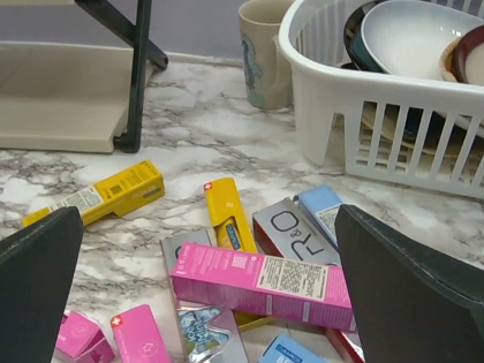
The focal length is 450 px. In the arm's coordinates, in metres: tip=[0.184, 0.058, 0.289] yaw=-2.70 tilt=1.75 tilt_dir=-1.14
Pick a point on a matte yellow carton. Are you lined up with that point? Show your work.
Matte yellow carton: at (137, 186)
Where the gripper would land if lowered vertically: below the image
Offset right in the image ≈ -0.106 m
Offset up in the image ≈ 0.276 m
Image right, in the arm's axes = (cos(yaw), sin(yaw)) = (cos(-2.70), sin(-2.70)) = (-0.904, -0.427)
Image up, in the arm's axes = (-sin(yaw), cos(yaw)) = (0.427, -0.904)
Move = offset right × image right + offset up × image up = -0.106 × (-0.904, -0.427) + 0.276 × (0.427, -0.904) = (0.214, -0.204) m
Goal = tip + move = (0.184, 0.058) + (0.214, -0.204) = (0.398, -0.146) m
Length of the move = √(0.214² + (-0.204)²) = 0.296 m
Lined up (within 0.02 m)? 0.296 ≥ 0.02, so no
